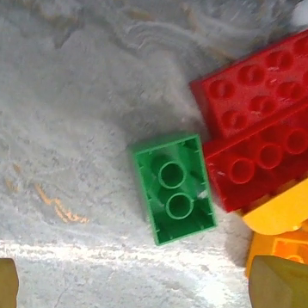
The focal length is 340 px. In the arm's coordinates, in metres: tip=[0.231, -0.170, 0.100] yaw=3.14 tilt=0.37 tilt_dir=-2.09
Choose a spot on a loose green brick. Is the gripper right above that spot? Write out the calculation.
Loose green brick: at (173, 188)
Going straight down, the gripper lands at: (100, 196)
Offset right in the picture ≈ 0.034 m
Offset up in the picture ≈ 0.007 m
Picture right, in the arm's axes = (cos(yaw), sin(yaw)) = (cos(3.14), sin(3.14)) = (-1.000, 0.002)
Picture up, in the arm's axes = (-sin(yaw), cos(yaw)) = (-0.002, -1.000)
Move = offset right × picture right + offset up × picture up = 0.034 × (-1.000, 0.002) + 0.007 × (-0.002, -1.000) = (-0.034, -0.007) m
New position = tip + move = (0.231, -0.170) + (-0.034, -0.007) = (0.197, -0.177) m
Distance to move = √((-0.034)² + (-0.007)²) = 0.035 m
Lined up (within 0.02 m)? 0.035 ≥ 0.02, so no
